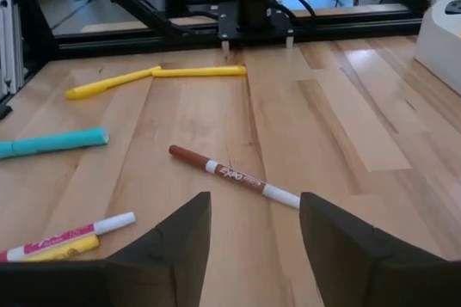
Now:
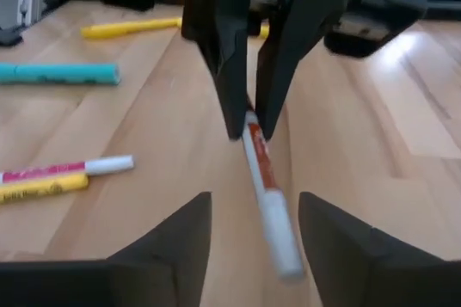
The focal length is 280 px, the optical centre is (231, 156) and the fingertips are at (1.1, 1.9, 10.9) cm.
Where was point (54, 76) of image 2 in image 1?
[50, 148]
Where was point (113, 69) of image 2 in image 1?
[101, 132]
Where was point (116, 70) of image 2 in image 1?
[104, 133]
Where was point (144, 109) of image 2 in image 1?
[136, 164]
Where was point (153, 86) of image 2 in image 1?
[140, 139]
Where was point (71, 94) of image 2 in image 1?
[68, 157]
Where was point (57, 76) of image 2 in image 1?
[53, 148]
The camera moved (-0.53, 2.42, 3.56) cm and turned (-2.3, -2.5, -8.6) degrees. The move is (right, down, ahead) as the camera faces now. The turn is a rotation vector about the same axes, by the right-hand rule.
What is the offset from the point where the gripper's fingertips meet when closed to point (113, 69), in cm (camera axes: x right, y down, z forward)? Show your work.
Same point in image 1: (101, 132)
Lens distortion: small
Without the rotation = (101, 132) rotated by (2.3, 2.5, 8.6) degrees = (121, 103)
Parallax in y = 103 - 69 = 34 px
Pixels from centre = 103 - 156 = -53 px
Depth = (focal length * move down - pixels from centre * move ahead) / parallax = (280 * 2.42 - (-53) * 3.56) / 34 = (677.6 - (-188.68)) / 34 = 866.28 / 34 = 25.5 cm
Right of the camera = (x - centre x) * depth / focal length = (113 - 231) * 25.5 / 280 = -10.7 cm
Down from the camera = (y - centre y) * depth / focal length = (69 - 156) * 25.5 / 280 = -7.9 cm
Offset = (right, down, depth) - fingertips = (-10.7, -7.9, 25.5) - (1.1, 1.9, 10.9) = (-11.8, -9.8, 14.6) cm
Would the fingertips close on that exact spot? no
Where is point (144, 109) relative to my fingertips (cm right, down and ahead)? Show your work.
Same point in image 1: (136, 164)
Lens distortion: small
Without the rotation = (136, 164) rotated by (2.3, 2.5, 8.6) degrees = (150, 140)
Parallax in y = 140 - 109 = 31 px
Pixels from centre = 140 - 156 = -16 px
Depth = (focal length * move down - pixels from centre * move ahead) / parallax = (280 * 2.42 - (-16) * 3.56) / 31 = (677.6 - (-56.96)) / 31 = 734.56 / 31 = 23.7 cm
Right of the camera = (x - centre x) * depth / focal length = (144 - 231) * 23.7 / 280 = -7.4 cm
Down from the camera = (y - centre y) * depth / focal length = (109 - 156) * 23.7 / 280 = -4.0 cm
Offset = (right, down, depth) - fingertips = (-7.4, -4.0, 23.7) - (1.1, 1.9, 10.9) = (-8.5, -5.9, 12.8) cm
Would the fingertips close on that exact spot? no
